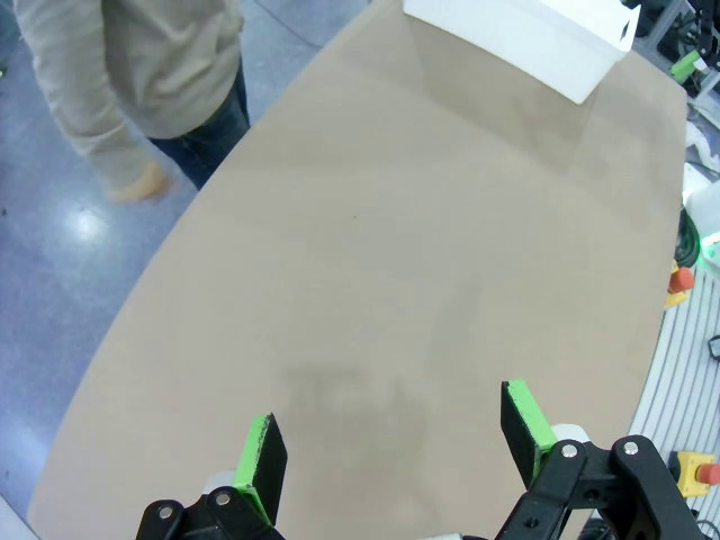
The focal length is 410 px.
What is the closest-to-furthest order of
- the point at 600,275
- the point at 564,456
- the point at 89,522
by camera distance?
the point at 564,456 → the point at 89,522 → the point at 600,275

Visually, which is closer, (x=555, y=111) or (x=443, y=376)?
(x=443, y=376)

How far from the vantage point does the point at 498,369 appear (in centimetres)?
42.4

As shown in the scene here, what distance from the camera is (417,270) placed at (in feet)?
1.466

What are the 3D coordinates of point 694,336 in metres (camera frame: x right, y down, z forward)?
(0.614, 0.084, 0.589)

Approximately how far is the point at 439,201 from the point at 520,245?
4.39 inches

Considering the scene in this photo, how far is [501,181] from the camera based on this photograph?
1.593ft

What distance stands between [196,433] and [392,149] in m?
0.402

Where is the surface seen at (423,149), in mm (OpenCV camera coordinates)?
(69, -181, 489)

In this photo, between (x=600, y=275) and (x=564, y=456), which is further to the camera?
(x=600, y=275)

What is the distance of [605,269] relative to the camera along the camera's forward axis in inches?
18.34

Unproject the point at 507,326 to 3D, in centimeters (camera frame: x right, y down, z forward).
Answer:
(15.7, 3.9, 43.7)

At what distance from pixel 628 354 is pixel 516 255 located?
0.644 ft

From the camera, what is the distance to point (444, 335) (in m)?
0.430

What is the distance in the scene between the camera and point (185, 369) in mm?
401

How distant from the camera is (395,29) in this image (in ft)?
1.794

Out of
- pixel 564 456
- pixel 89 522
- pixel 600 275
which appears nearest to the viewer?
pixel 564 456

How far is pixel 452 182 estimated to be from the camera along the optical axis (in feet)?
1.573

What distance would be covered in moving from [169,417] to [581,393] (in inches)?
18.28

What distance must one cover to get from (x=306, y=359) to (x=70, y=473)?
0.330 meters

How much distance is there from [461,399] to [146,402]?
0.342 metres

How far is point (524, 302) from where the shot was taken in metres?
0.446

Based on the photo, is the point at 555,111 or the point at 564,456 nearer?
the point at 564,456
